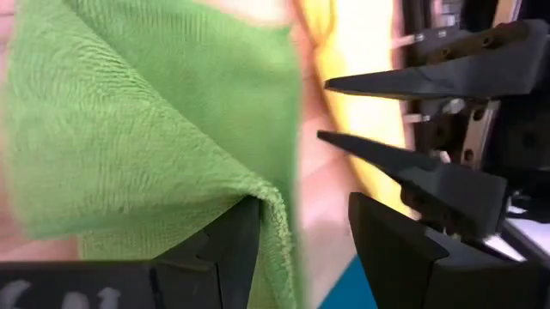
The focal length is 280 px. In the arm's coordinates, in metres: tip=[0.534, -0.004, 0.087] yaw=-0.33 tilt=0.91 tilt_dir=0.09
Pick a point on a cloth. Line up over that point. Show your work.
Cloth: pixel (112, 184)
Spot straight below the gripper: (193, 188)
Offset right in the image ≈ -0.049 m
Offset up in the image ≈ 0.008 m
Image right, in the arm's axes = (cos(yaw), sin(yaw)) = (cos(-0.33), sin(-0.33)) = (0.946, -0.324)
Image up, in the arm's axes = (-sin(yaw), cos(yaw)) = (0.324, 0.946)
Move = offset right × image right + offset up × image up = -0.049 × (0.946, -0.324) + 0.008 × (0.324, 0.946) = (-0.044, 0.023) m
Target = tip + move = (0.534, -0.004) + (-0.044, 0.023) = (0.490, 0.019) m
Distance to move = √((-0.044)² + 0.023²) = 0.050 m
Lined up before the move (within 0.02 m)? 0.050 ≥ 0.02, so no
